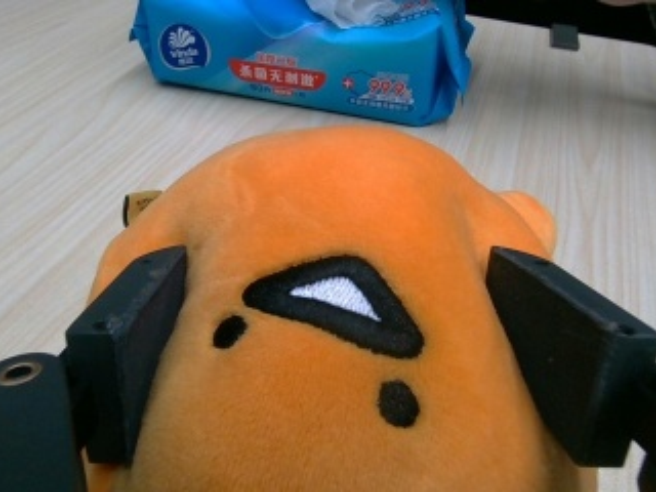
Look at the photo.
measured depth of the plush toy @ <324, 224>: 8 centimetres
measured depth of pixel <589, 21>: 42 centimetres
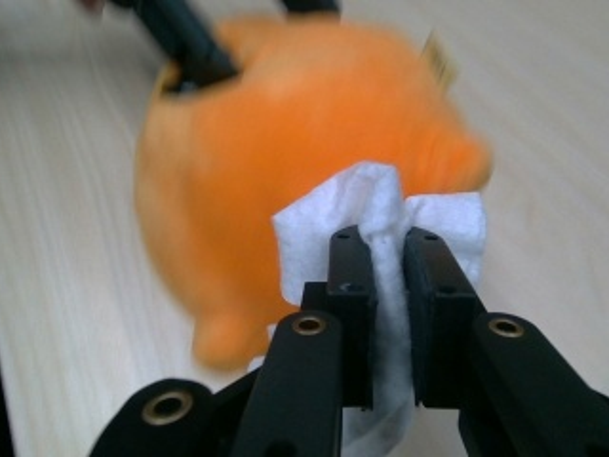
measured depth of pixel <35, 372>: 17 centimetres
measured depth of the folded white wipe @ <387, 214>: 10 centimetres
